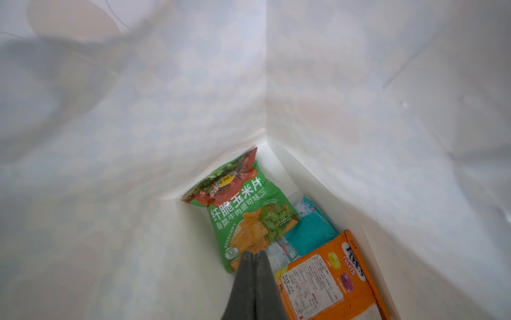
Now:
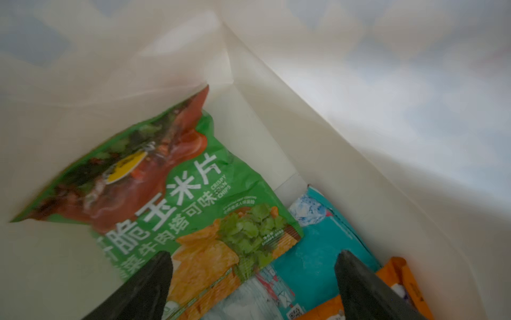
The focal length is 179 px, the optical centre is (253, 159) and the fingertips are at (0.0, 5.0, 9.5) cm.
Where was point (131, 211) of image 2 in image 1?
[229, 198]
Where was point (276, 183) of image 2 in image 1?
[289, 193]
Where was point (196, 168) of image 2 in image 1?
[252, 183]
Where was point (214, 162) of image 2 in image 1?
[259, 181]
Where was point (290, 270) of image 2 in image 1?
[294, 238]
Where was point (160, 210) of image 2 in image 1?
[238, 199]
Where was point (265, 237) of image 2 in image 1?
[282, 220]
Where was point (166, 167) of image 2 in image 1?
[242, 181]
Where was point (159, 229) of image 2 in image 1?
[237, 207]
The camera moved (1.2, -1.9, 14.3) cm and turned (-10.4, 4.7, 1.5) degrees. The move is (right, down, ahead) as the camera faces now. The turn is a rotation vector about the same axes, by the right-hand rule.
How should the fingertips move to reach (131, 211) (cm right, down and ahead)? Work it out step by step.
In image 1: (229, 198)
Lens distortion: small
Corrected for the turn = (229, 198) rotated by (10.4, -4.7, -1.5) degrees = (215, 166)
Disparity in x = 215 - 131 = 84 px
Pixels from centre = 215 - 253 = -38 px
Depth = (focal length * move right - pixels from centre * move ahead) / disparity = (179 * 1.2 - (-38) * 14.3) / 84 = (214.8 - (-543.4)) / 84 = 758.2 / 84 = 9.0 cm
Right of the camera = (x - centre x) * depth / focal length = (131 - 253) * 9.0 / 179 = -6.1 cm
Down from the camera = (y - centre y) * depth / focal length = (211 - 159) * 9.0 / 179 = 2.6 cm
From the fingertips = (right, down, depth) - fingertips = (-6.1, 2.6, 9.0) - (0.0, 5.0, 9.5) = (-6.1, -2.4, -0.5) cm
Between the fingers? no
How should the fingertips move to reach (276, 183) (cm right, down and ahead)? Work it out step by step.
In image 1: (289, 193)
Lens distortion: small
Corrected for the turn = (289, 193) rotated by (10.4, -4.7, -1.5) degrees = (274, 159)
Disparity in y = 159 - 183 = -24 px
Pixels from centre = 159 - 159 = 0 px
Depth = (focal length * move down - pixels from centre * move ahead) / disparity = (179 * (-1.9) - 0 * 14.3) / (-24) = (-340.1 - 0) / (-24) = -340.1 / (-24) = 14.2 cm
Right of the camera: about 1.9 cm
Down from the camera: about 1.7 cm
From the fingertips = (right, down, depth) - fingertips = (1.9, 1.7, 14.2) - (0.0, 5.0, 9.5) = (1.9, -3.3, 4.7) cm
Between the fingers? no
